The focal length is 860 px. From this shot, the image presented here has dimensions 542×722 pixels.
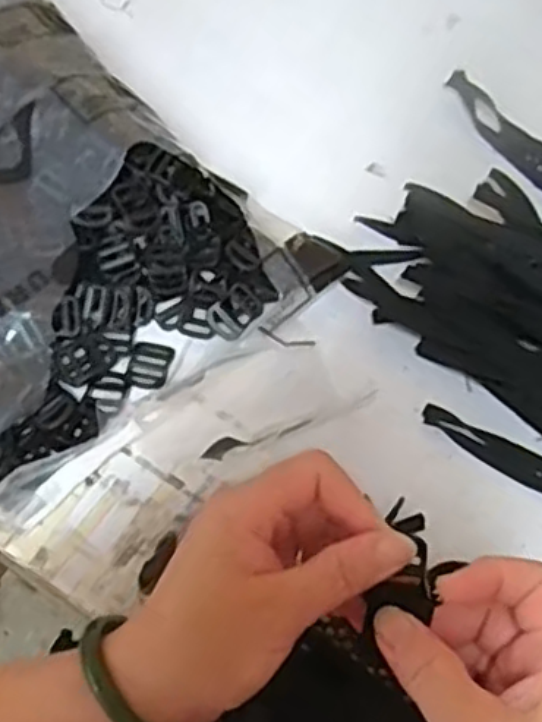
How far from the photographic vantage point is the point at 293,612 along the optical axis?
31.5 cm

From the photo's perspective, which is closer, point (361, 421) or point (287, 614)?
point (287, 614)

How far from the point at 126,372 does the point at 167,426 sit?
0.045 metres

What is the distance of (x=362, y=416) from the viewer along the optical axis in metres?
0.542

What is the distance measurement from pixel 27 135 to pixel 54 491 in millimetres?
238

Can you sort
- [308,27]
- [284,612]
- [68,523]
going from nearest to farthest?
1. [284,612]
2. [68,523]
3. [308,27]

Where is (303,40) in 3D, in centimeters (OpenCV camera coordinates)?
(2.9, -25.7, 71.6)

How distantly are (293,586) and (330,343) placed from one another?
0.281m

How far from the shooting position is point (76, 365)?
55.9 cm

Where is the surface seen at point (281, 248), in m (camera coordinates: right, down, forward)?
(0.008, -0.071, 0.565)

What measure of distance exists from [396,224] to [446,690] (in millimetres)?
384

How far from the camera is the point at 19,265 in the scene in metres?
0.568

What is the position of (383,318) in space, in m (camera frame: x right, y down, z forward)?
(0.076, -0.027, 0.578)

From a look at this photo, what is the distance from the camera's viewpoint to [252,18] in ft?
2.384

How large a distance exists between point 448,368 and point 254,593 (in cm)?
29.1

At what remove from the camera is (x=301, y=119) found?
0.678 m

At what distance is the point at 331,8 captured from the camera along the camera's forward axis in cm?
73.1

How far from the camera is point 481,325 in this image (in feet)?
1.820

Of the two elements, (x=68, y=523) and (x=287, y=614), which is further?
(x=68, y=523)

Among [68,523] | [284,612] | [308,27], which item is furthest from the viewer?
[308,27]

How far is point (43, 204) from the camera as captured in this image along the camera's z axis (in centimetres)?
58.5

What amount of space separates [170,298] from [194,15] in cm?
27.8
